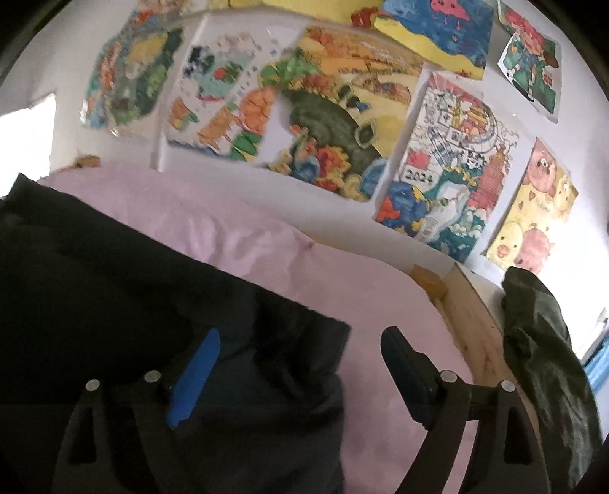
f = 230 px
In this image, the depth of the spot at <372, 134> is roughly 15 inches.
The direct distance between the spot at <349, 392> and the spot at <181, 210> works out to 15 inches.
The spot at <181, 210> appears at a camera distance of 14 inches.
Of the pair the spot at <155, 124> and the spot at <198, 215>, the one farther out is the spot at <155, 124>.
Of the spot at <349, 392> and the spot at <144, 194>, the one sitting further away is the spot at <144, 194>.
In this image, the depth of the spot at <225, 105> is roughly 16 inches.
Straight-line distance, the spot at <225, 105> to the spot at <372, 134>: 12 inches.
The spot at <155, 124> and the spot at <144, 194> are 10 inches apart.
